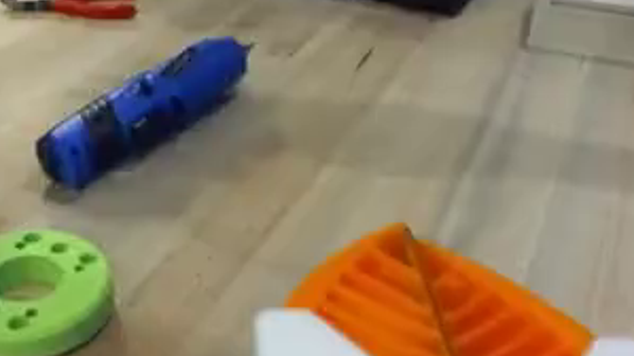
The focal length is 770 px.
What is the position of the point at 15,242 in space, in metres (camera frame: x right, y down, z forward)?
(-0.165, 0.035, 0.407)

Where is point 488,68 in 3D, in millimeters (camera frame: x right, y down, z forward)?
(147, -94, 706)

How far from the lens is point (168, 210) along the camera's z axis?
48.1cm

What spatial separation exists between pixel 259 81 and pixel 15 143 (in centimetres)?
20.9

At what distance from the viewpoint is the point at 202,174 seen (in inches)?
20.47

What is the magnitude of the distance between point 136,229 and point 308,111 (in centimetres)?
20.0

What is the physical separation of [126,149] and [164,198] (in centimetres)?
4.9

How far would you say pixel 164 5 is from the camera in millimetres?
772

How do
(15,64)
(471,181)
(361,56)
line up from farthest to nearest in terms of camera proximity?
(361,56), (15,64), (471,181)

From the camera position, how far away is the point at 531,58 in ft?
2.415

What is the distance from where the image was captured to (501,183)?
0.548 metres

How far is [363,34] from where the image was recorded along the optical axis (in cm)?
74.8

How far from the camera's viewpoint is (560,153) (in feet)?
1.948

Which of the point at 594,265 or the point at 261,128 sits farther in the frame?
the point at 261,128

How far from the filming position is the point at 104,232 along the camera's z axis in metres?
0.455

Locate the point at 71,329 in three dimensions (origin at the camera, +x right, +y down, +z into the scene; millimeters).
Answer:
(-121, 74, 364)

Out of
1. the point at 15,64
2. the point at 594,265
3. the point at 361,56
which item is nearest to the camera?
the point at 594,265

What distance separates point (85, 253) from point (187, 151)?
15.2 centimetres

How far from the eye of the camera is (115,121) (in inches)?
19.90

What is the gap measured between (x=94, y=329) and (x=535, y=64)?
1.611ft

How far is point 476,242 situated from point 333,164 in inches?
4.54

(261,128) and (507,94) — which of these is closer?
(261,128)

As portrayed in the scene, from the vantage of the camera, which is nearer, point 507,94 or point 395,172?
point 395,172
